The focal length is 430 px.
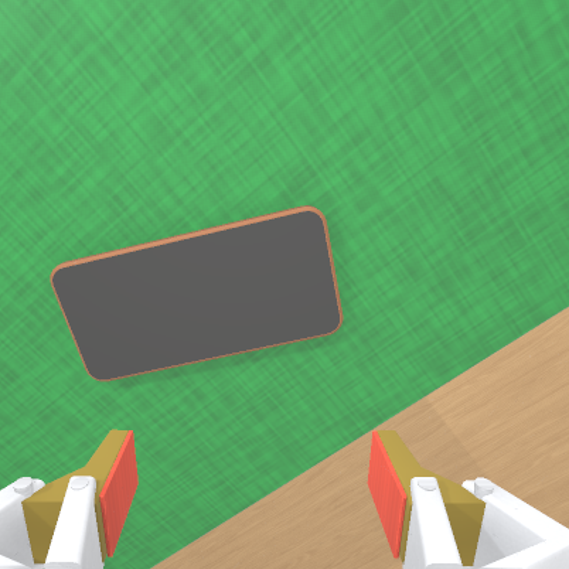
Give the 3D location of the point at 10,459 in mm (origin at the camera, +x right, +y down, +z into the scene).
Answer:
(-179, 115, 264)

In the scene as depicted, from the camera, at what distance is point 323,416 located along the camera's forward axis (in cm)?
27.0

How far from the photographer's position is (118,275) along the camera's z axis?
226 mm

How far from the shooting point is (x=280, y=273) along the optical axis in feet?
0.761

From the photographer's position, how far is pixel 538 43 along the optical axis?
0.712ft

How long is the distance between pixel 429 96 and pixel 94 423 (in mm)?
263

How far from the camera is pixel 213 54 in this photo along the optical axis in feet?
0.679

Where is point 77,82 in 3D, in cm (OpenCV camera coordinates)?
(-10.0, -9.6, 20.5)

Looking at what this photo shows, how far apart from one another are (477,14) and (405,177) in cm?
7.5

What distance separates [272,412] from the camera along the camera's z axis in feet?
0.874

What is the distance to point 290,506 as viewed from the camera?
107.7cm

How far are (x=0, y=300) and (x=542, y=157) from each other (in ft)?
0.980

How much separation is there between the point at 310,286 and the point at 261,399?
80mm

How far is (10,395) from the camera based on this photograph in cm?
25.1
